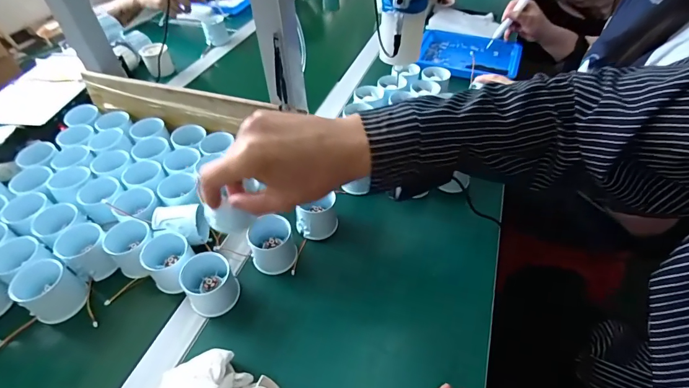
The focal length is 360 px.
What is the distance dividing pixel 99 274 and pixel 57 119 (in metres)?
0.324

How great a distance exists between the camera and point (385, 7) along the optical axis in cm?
43.6

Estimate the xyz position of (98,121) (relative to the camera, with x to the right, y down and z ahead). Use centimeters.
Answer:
(-40.6, -11.9, 59.6)

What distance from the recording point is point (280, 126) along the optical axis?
291mm

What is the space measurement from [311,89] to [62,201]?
1590 millimetres

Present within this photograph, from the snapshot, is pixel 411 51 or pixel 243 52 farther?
pixel 243 52

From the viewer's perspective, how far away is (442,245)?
51.3cm

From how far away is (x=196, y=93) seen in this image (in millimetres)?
537

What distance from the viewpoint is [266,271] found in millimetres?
441

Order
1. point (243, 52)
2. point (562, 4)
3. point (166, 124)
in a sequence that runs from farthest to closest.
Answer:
1. point (562, 4)
2. point (243, 52)
3. point (166, 124)

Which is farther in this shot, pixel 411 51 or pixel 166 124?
pixel 166 124

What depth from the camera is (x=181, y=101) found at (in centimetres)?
55.4

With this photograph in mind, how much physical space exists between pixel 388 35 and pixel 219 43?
0.615 meters

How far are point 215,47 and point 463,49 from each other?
1.993 feet

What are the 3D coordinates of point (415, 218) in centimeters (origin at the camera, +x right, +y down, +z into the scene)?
(10.3, 3.6, 52.6)

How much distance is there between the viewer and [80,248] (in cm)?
44.1

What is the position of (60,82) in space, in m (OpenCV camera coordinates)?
(-0.522, -0.206, 0.663)

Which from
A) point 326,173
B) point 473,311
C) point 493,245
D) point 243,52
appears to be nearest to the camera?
point 326,173

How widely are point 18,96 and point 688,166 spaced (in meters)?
0.970

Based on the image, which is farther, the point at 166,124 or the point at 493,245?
the point at 166,124

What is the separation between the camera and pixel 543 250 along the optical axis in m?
0.859

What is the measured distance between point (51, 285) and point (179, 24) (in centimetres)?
88.3

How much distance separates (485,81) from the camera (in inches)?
25.21
